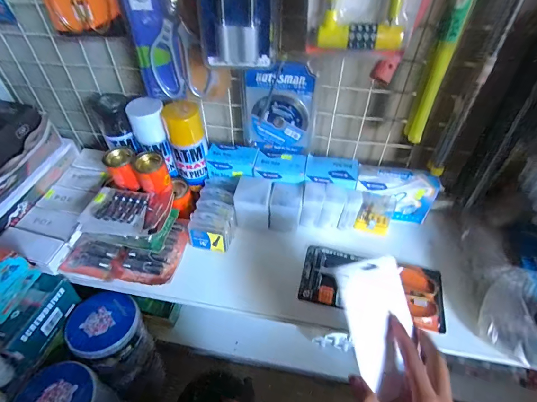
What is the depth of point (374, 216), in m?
0.578
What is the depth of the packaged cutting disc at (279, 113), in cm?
56.3
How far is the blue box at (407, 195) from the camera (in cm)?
59.8
